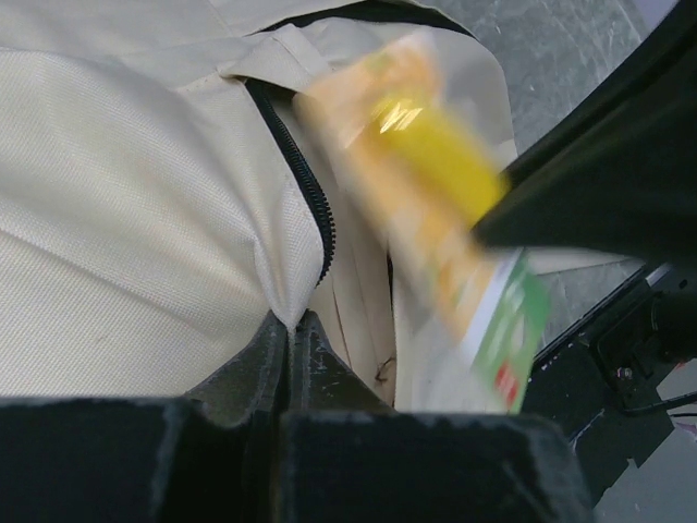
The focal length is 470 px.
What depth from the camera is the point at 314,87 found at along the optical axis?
0.158 meters

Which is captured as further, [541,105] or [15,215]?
[541,105]

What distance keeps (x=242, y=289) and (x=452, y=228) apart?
0.079m

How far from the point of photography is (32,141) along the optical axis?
0.161 metres

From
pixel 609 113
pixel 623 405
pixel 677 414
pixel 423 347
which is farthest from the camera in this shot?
pixel 677 414

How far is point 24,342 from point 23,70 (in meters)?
0.098

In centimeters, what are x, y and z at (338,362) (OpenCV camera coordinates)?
(-0.2, 2.1, 9.8)

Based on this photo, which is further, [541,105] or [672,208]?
[541,105]

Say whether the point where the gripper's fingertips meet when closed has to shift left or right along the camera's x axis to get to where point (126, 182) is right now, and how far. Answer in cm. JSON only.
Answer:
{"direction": "left", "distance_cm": 6.5}

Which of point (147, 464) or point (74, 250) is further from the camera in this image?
point (74, 250)

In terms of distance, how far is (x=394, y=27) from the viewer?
0.268m

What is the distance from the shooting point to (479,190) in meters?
0.171

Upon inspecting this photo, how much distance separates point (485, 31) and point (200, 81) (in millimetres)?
368

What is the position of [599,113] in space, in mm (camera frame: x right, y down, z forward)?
(76, -45, 147)

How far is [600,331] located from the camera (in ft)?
1.439

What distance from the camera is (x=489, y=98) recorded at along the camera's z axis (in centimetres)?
30.0

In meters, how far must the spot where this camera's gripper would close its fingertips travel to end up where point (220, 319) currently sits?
0.040

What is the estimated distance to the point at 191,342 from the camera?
0.172 metres

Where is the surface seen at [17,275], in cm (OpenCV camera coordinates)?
(-11.7, 0.5, 15.8)

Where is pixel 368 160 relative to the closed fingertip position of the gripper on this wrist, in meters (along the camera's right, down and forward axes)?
(0.022, -0.051, 0.007)

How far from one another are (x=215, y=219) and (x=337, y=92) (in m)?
0.061

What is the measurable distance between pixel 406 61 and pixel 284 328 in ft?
0.355

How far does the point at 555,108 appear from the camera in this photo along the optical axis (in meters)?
0.491

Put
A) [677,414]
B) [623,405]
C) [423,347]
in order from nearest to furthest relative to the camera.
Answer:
[423,347] → [623,405] → [677,414]

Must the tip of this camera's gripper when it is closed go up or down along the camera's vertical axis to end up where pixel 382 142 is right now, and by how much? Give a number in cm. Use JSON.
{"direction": "up", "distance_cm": 5.8}

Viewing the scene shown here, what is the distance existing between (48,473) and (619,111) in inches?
6.22

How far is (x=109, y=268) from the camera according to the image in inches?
6.45
